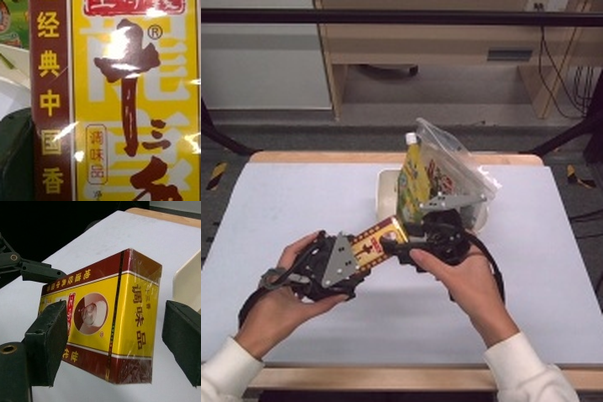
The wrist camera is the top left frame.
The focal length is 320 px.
How far is the red-and-yellow seasoning box near 133,113 from the point at 146,86?

0.007 m

what is distance of the red-and-yellow seasoning box near 133,113 to the camera
[1] 0.080 m
[2] 0.158 m
[3] 0.311 m
[4] 0.041 m

[1]

I want to know how far the point at 79,48 is from the point at 70,28.

0.005 m

I need the actual distance from the point at 98,157 to the point at 157,113, not the on-screen one.

0.018 m

How far off is the point at 157,113 from whoever took this picture?
[1] 0.147 m
[2] 0.080 m

[2]

Camera-to-point at 146,86 range?
[1] 0.024 m
[2] 0.080 m
[3] 0.044 m

[2]

i need the depth for the point at 79,48
[1] 0.204 m
[2] 0.081 m
[3] 0.129 m
[4] 0.324 m

[2]

